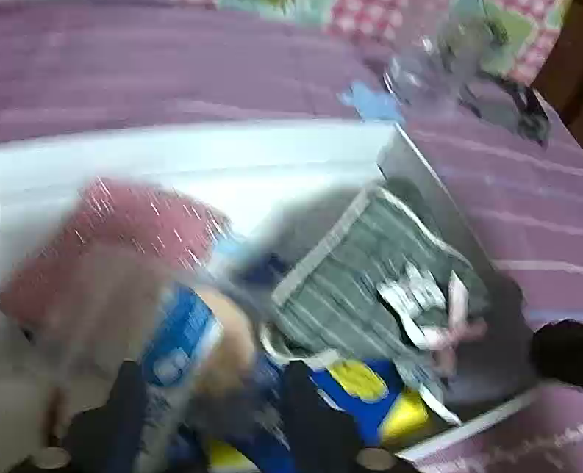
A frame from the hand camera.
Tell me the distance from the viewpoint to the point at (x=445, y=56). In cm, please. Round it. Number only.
35

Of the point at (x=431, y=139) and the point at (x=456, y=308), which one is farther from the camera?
point at (x=431, y=139)

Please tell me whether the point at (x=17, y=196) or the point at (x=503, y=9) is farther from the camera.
point at (x=503, y=9)

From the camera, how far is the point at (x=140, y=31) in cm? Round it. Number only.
39

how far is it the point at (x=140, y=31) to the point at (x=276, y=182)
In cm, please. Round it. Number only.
23

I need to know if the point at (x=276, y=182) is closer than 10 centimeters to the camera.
no

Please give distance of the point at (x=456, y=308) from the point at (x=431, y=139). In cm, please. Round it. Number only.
24

